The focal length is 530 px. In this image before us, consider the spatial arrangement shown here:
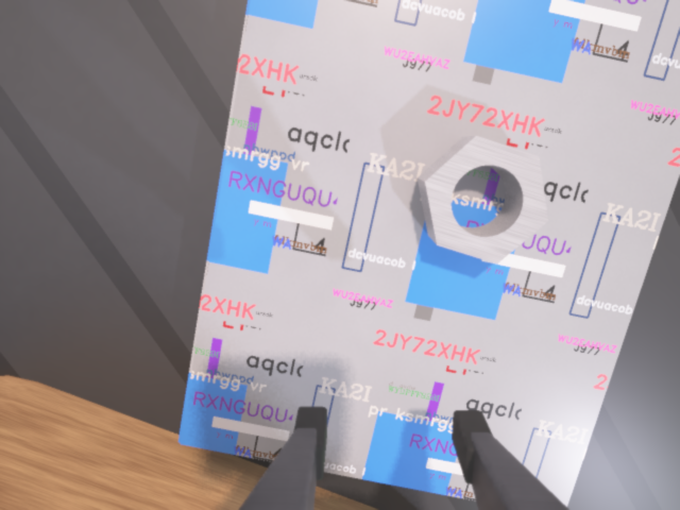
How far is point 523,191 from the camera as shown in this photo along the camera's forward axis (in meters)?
0.147

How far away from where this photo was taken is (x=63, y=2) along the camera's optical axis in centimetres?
16.9

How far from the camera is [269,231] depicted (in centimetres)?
16.8

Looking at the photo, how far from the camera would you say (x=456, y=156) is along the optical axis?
146 mm

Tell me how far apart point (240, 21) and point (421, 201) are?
0.082m

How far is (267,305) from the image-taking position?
0.173 metres

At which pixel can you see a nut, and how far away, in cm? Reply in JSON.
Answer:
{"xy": [514, 209], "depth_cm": 15.4}

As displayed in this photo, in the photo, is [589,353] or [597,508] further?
[597,508]

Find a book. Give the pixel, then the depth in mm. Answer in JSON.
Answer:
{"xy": [367, 262], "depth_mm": 170}

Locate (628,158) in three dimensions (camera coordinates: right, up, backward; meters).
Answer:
(0.089, 0.030, -0.162)

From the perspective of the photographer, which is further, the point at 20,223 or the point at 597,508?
the point at 597,508

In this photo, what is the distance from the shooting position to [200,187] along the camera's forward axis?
180 millimetres

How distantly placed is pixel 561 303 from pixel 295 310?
0.285 ft

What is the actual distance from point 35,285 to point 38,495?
0.240 feet

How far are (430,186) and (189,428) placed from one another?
0.117 meters

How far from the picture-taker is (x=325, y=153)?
0.533 feet

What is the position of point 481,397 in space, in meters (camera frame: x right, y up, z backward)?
(0.048, -0.049, -0.179)

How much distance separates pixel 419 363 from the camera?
177 millimetres

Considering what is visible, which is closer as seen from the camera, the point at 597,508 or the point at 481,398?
the point at 481,398
